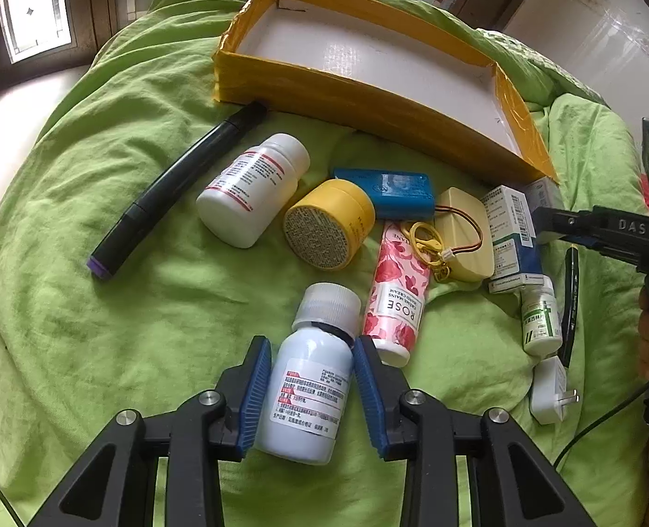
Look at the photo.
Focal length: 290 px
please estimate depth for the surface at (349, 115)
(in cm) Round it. Estimated at 18 centimetres.
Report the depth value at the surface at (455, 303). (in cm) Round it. I'd say 17 centimetres.
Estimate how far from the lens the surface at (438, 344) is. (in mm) The depth is 142 millimetres.
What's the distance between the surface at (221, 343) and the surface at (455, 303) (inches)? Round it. Around 6 inches.
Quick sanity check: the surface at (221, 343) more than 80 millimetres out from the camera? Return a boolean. True
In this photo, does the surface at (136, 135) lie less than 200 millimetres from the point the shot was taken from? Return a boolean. True
